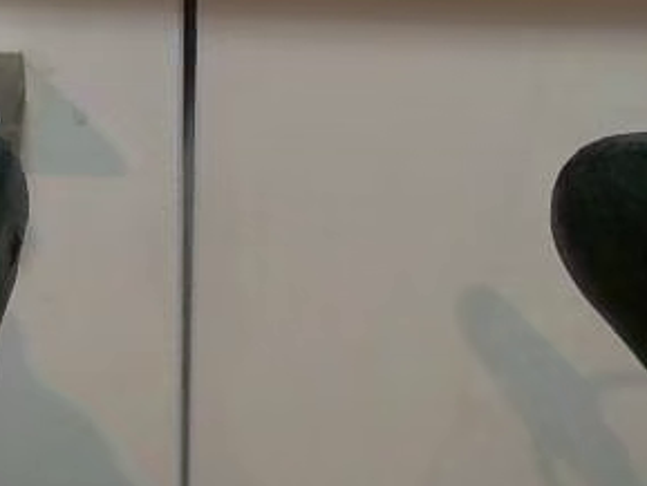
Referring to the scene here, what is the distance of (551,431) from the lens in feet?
1.102

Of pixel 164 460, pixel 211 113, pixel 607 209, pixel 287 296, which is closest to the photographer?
pixel 607 209

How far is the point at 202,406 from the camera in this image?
1.039 ft

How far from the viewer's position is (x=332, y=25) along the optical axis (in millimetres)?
232

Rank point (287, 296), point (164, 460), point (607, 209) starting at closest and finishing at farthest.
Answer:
point (607, 209) < point (287, 296) < point (164, 460)

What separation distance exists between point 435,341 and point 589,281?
200mm

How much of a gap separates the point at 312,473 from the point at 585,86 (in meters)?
0.174

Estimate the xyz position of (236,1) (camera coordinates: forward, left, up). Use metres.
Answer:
(0.224, 0.022, 0.062)

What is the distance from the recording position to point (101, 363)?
0.300m

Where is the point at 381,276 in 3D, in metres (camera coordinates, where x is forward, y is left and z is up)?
(0.287, -0.017, -0.010)

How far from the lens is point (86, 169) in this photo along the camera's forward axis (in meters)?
0.251

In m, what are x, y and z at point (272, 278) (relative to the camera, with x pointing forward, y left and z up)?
(0.284, 0.017, -0.011)

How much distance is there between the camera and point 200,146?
0.251 m

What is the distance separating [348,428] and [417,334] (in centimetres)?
4.8

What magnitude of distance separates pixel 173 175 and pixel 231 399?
94 mm

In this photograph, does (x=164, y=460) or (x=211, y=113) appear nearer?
(x=211, y=113)

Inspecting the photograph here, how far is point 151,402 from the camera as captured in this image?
0.313m

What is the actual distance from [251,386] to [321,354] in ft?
0.088

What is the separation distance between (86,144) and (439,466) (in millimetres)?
180

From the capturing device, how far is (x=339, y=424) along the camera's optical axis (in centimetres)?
32.7

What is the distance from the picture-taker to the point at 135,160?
252 mm

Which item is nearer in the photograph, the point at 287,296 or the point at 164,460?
the point at 287,296
